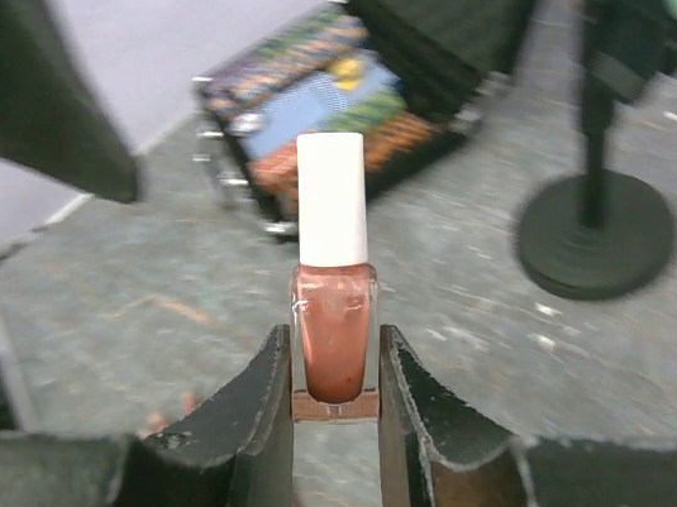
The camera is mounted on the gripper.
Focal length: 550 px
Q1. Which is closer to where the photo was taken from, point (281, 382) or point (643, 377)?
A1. Weighing point (281, 382) against point (643, 377) for camera distance, the nearer is point (281, 382).

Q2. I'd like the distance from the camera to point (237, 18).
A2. The distance between the lens and point (237, 18) is 29.6 inches.

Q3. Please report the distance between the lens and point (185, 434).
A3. From the lens, point (185, 434) is about 3.0 inches away.

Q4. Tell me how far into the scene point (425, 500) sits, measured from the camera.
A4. From the lens, point (425, 500) is about 2.4 inches away.

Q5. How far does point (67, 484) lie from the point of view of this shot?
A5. From the lens, point (67, 484) is about 1.3 inches away.

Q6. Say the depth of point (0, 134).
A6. The camera sees point (0, 134) at a depth of 7.4 inches.

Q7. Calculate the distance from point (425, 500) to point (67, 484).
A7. The direct distance between point (425, 500) and point (67, 484) works out to 1.6 inches.

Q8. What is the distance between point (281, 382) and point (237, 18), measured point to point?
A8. Straight-line distance, point (281, 382) to point (237, 18): 29.3 inches.

